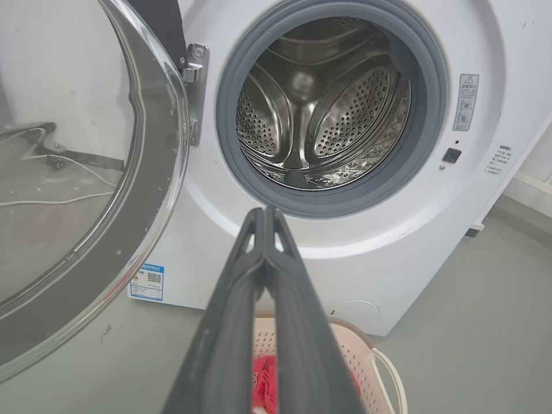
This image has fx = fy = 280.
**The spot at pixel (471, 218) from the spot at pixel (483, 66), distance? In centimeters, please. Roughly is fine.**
25 centimeters

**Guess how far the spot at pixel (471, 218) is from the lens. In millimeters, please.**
499 millimeters

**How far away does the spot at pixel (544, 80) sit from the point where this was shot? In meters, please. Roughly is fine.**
0.38 meters

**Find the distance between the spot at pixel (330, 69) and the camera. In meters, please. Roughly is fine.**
0.73 meters

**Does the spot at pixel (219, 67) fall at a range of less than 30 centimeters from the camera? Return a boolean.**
False

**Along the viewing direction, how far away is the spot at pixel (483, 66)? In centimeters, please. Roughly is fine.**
38 centimeters

